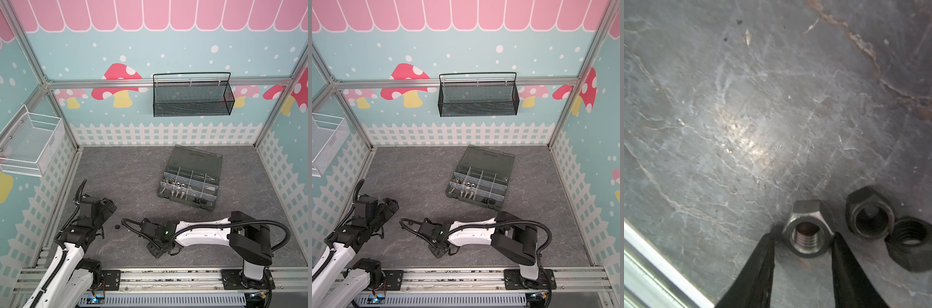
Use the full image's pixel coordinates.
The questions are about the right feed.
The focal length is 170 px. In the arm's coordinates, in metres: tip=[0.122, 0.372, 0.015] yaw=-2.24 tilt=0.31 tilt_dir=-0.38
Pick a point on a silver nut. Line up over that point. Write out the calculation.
Silver nut: at (801, 210)
Where the gripper would land: (801, 245)
Error right in the picture ≈ 0.000 m
Error up in the picture ≈ 0.022 m
Picture right, in the arm's axes = (cos(yaw), sin(yaw)) = (cos(-2.24), sin(-2.24)) = (-0.620, -0.784)
Picture up, in the arm's axes = (-sin(yaw), cos(yaw)) = (0.784, -0.620)
Move = error right * picture right + error up * picture up = 0.000 * (-0.620, -0.784) + 0.022 * (0.784, -0.620) = (0.017, -0.014) m
Goal = tip + move = (0.122, 0.372) + (0.017, -0.014) = (0.139, 0.358) m
Distance to move = sqrt(0.017^2 + (-0.014)^2) = 0.022 m
Lined up before moving (within 0.02 m)? 0.022 >= 0.02, so no
